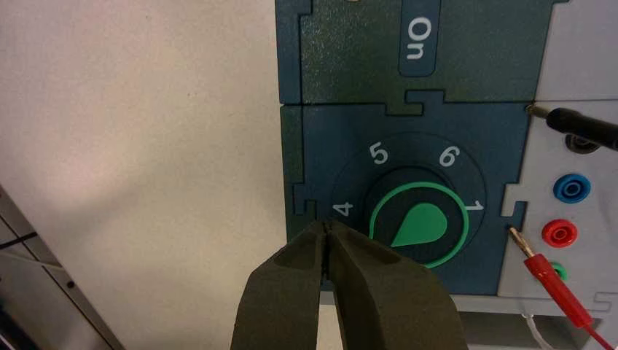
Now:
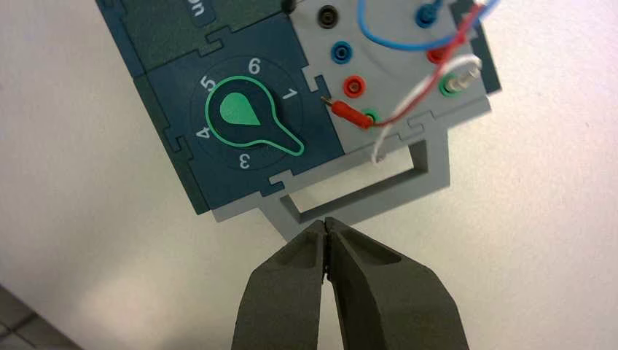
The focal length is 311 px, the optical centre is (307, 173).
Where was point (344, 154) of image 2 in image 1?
[495, 295]
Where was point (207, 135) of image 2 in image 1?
[345, 213]
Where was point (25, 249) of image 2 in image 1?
[56, 186]
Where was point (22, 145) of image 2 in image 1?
[85, 74]
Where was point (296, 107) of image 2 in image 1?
[472, 225]
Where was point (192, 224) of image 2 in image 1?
[248, 235]
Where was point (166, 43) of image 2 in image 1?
[348, 78]
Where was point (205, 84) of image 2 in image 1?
[375, 152]
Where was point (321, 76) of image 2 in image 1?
[524, 203]
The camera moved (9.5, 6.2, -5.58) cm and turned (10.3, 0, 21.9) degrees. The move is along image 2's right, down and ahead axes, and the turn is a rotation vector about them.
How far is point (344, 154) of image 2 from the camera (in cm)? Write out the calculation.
Match in image 1: (495, 295)
Lens distortion: small
With the camera's turn undone = (495, 295) rotated by (-10.3, 0, -21.9) degrees = (553, 275)
Disparity in x = 553 − 344 = 209 px
Pixels from centre = 553 − 307 = 246 px
Depth = (focal length × move right − pixels from centre × move ahead) ÷ disparity = (311 × 9.5 − 246 × (-5.58)) ÷ 209 = (2954.5 − (-1372.68)) ÷ 209 = 4327.18 ÷ 209 = 20.7 cm
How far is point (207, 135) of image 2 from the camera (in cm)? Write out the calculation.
Match in image 1: (345, 213)
Lens distortion: small
With the camera's turn undone = (345, 213) rotated by (-10.3, 0, -21.9) degrees = (370, 252)
Disparity in x = 370 − 207 = 163 px
Pixels from centre = 370 − 307 = 63 px
Depth = (focal length × move right − pixels from centre × move ahead) ÷ disparity = (311 × 9.5 − 63 × (-5.58)) ÷ 163 = (2954.5 − (-351.54)) ÷ 163 = 3306.04 ÷ 163 = 20.3 cm
